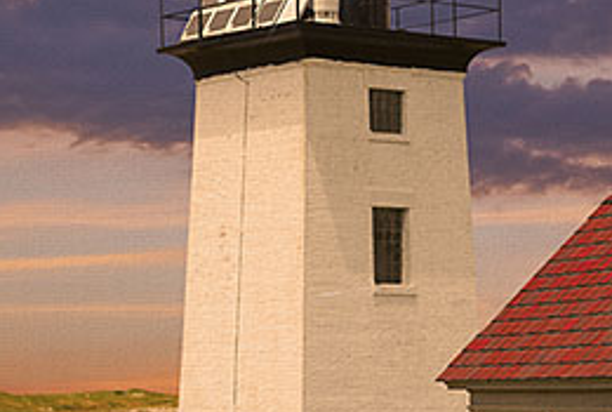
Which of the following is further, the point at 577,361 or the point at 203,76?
the point at 203,76

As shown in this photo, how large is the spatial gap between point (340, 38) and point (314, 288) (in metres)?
4.52

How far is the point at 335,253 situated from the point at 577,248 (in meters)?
10.6

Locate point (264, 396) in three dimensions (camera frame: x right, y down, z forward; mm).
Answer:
(-729, 3376, 31393)

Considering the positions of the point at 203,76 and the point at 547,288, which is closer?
the point at 547,288

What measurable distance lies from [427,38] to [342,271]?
479cm

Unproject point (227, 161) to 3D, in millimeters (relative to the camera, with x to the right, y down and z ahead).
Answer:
(-1442, -820, 32751)

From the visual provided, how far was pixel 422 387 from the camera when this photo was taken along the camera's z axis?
31891 millimetres

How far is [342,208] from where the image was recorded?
31433 mm

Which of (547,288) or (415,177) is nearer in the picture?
(547,288)

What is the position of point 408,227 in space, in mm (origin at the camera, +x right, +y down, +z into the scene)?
(1872, 386, 32361)

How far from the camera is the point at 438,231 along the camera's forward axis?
32.7m

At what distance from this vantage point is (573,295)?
19974mm

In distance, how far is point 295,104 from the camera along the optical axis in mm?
31547

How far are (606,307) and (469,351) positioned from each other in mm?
1946

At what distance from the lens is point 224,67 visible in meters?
33.1

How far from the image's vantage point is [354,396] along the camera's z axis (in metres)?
31.1

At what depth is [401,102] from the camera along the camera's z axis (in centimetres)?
3268

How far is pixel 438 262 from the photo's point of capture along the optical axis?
107 ft

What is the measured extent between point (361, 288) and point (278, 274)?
4.92ft

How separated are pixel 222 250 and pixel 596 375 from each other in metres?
15.4
